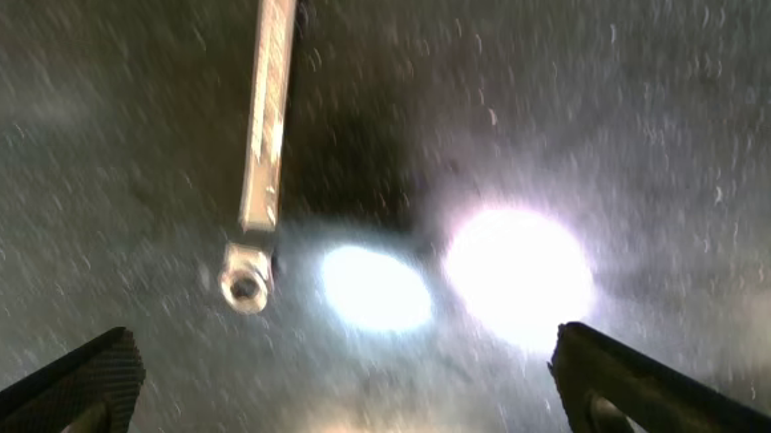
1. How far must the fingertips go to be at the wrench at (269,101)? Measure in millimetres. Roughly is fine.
103
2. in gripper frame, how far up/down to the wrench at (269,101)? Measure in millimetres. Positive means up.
33
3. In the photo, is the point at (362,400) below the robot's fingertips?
yes
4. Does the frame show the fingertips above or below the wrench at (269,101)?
below
